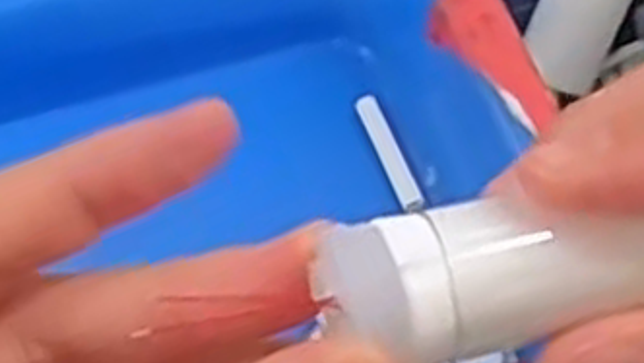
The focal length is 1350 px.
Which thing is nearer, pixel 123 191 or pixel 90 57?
pixel 123 191

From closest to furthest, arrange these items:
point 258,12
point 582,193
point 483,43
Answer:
point 582,193 → point 483,43 → point 258,12

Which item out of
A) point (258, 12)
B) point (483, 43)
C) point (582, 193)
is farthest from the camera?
point (258, 12)

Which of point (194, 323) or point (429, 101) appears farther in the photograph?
point (429, 101)

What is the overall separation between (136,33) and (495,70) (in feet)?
0.316

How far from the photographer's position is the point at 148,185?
7.19 inches

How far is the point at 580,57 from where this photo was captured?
338 millimetres

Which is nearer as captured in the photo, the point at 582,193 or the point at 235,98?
the point at 582,193

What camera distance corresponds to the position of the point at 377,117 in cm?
31.5

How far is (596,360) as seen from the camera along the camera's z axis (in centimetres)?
17.5

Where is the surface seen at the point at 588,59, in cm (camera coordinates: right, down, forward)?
(6.7, -3.1, 33.9)

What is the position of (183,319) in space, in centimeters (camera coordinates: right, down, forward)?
(-1.9, 1.9, 18.3)

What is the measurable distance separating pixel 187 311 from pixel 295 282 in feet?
0.052

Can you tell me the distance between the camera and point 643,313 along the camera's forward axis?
6.90 inches

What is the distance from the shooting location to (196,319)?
18.3 centimetres

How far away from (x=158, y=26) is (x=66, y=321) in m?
0.159

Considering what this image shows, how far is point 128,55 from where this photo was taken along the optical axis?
13.20 inches

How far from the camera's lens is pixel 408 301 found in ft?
0.553

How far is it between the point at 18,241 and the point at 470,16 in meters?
0.144

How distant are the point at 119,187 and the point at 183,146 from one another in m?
0.011

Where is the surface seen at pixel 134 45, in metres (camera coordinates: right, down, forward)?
(-0.047, -0.034, 0.336)

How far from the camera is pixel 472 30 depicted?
0.294 metres

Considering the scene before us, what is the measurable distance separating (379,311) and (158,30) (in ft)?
0.597
